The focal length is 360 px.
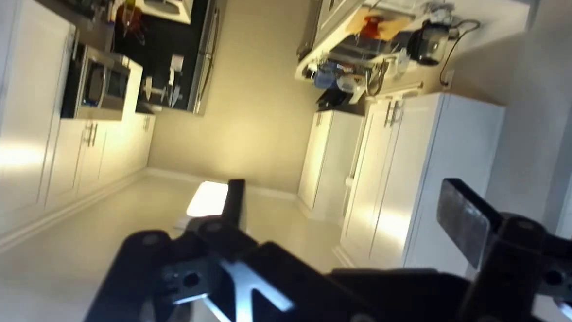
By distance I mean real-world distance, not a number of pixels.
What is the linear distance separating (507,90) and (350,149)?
6.249 feet

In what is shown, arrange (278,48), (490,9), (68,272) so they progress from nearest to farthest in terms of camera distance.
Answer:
(68,272), (490,9), (278,48)

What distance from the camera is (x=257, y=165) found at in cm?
403.0

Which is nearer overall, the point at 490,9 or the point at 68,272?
the point at 68,272

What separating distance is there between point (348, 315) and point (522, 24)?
6.720 feet

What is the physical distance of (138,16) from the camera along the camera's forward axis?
116.05 inches

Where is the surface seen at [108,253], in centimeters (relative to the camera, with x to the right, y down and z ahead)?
(-86.3, 44.7, 171.3)

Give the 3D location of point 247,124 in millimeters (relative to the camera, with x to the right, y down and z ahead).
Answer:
(-430, -405, 3965)

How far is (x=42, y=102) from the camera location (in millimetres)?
1601

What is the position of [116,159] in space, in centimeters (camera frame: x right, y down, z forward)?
(-135.3, -1.4, 282.3)

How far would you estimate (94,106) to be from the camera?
2.069m

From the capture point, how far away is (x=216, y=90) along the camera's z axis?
12.661 ft

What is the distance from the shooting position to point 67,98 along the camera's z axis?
1795 mm

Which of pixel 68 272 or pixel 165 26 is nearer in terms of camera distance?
pixel 68 272

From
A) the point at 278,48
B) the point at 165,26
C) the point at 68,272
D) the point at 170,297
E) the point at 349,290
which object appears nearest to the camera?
the point at 349,290

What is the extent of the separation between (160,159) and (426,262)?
2.976 m

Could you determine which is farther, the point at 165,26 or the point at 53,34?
the point at 165,26

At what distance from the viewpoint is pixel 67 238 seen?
1.779m

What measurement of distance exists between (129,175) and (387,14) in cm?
256.3

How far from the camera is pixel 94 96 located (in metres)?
2.057

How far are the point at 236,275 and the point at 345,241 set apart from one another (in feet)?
8.131

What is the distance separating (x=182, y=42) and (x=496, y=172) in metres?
2.666

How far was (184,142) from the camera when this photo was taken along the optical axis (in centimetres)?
385.9
